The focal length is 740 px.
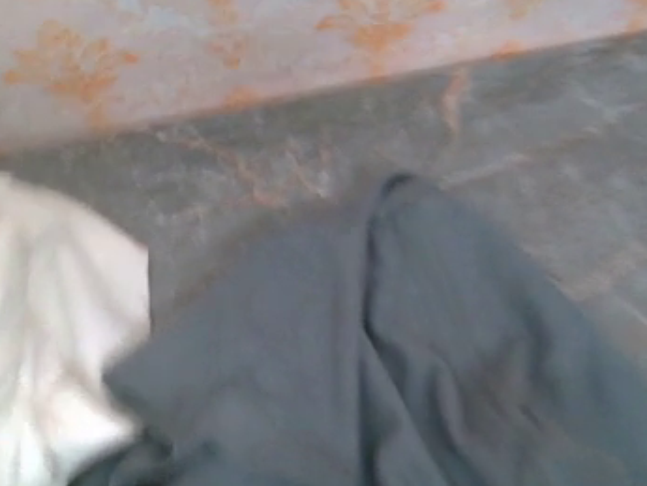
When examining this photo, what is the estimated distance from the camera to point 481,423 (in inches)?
12.27

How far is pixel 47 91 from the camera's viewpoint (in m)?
0.354

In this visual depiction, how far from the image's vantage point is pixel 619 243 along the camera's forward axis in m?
0.347

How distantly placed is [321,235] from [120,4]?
129 millimetres

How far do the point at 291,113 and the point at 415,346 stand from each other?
13.4 cm

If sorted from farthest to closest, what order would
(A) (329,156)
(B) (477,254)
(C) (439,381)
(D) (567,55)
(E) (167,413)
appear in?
(D) (567,55) > (A) (329,156) > (B) (477,254) > (C) (439,381) > (E) (167,413)

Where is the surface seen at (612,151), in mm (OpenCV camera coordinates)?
(143, -45, 367)

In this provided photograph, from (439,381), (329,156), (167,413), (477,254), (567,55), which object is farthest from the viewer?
(567,55)

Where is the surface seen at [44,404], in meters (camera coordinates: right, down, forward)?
(-0.107, 0.062, 0.281)

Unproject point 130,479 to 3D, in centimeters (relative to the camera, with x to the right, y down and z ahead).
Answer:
(-7.5, 9.1, 27.9)

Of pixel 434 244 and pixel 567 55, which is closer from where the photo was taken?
pixel 434 244

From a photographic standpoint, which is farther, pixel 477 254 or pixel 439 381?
pixel 477 254

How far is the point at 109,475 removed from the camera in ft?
0.985

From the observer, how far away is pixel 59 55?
33.6cm

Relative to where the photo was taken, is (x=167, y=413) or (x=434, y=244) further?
(x=434, y=244)

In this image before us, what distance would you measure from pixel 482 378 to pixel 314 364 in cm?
7.5

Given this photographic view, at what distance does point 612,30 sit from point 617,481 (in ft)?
0.767

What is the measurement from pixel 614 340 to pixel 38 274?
249mm

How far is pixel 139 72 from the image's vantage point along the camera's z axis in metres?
0.355

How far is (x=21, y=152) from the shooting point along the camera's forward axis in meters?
0.370

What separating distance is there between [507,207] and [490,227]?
1.4 centimetres

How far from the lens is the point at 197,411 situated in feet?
0.984

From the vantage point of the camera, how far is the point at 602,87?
0.383m
